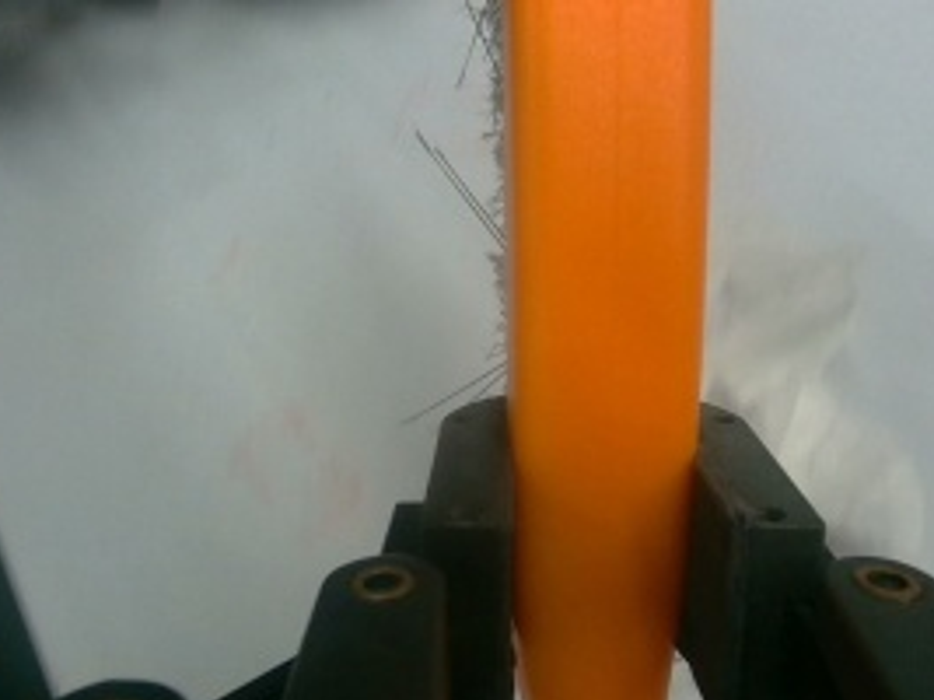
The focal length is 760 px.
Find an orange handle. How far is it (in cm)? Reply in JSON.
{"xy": [610, 57], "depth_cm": 8.0}
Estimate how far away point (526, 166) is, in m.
0.083
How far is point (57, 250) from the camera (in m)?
0.300
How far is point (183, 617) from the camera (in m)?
0.240
